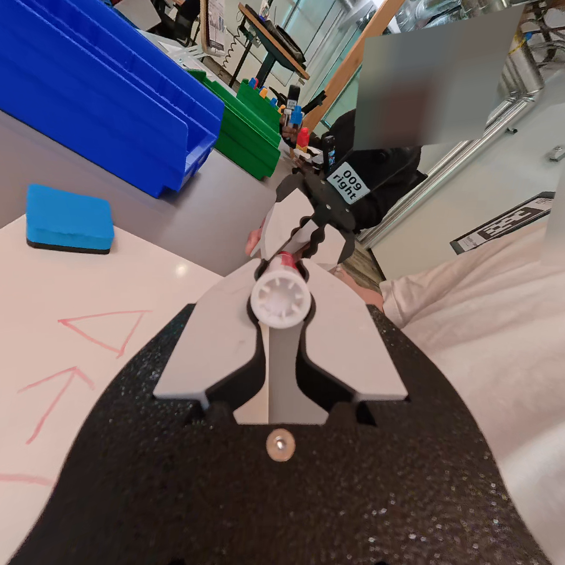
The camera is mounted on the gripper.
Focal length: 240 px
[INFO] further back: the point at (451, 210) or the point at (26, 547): the point at (451, 210)
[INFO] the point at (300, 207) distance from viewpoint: 20.3 centimetres
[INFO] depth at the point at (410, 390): 6.3 centimetres
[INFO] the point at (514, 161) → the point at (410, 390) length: 391.8 centimetres
